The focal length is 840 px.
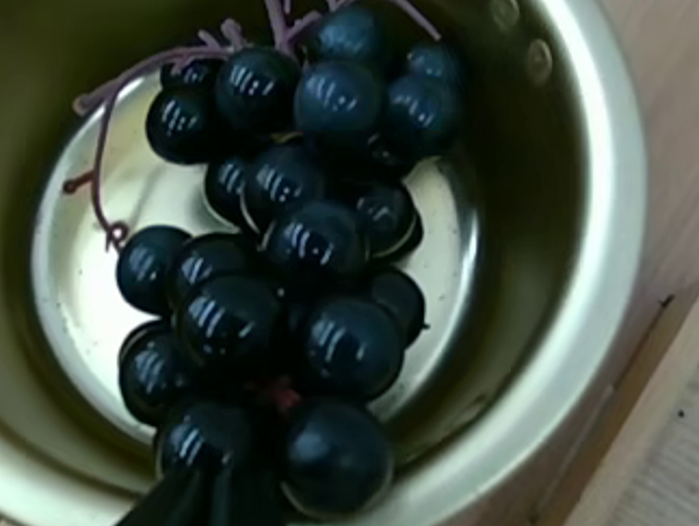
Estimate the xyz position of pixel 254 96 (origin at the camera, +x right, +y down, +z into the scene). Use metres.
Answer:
(-0.021, -0.037, 0.187)

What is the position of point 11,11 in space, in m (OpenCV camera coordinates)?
(-0.080, -0.059, 0.194)

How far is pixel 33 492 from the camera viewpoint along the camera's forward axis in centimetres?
14.1

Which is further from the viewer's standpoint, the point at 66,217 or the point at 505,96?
the point at 66,217

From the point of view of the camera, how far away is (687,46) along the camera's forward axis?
258 millimetres

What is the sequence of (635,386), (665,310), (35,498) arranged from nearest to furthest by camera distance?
(35,498) < (635,386) < (665,310)

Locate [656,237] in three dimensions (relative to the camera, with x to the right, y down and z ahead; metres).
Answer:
(0.086, -0.007, 0.241)

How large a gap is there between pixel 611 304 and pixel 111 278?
13.0 cm

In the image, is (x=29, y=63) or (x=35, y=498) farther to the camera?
(x=29, y=63)

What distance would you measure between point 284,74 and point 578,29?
6.4 centimetres

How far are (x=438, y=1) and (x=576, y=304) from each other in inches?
3.47

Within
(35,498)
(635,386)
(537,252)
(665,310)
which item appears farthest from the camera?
(665,310)

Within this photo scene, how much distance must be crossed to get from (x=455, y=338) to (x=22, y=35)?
0.132 metres

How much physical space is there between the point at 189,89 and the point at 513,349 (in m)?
0.097

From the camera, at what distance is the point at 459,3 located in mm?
202

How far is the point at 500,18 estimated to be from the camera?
0.194 m

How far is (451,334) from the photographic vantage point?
0.724 ft

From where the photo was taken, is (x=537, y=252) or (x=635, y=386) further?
(x=635, y=386)

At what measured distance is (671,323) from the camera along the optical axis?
21.8cm

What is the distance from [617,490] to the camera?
19.6cm

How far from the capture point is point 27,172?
0.723 feet

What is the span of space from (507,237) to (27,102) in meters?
0.127

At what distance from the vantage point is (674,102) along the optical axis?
0.829 feet
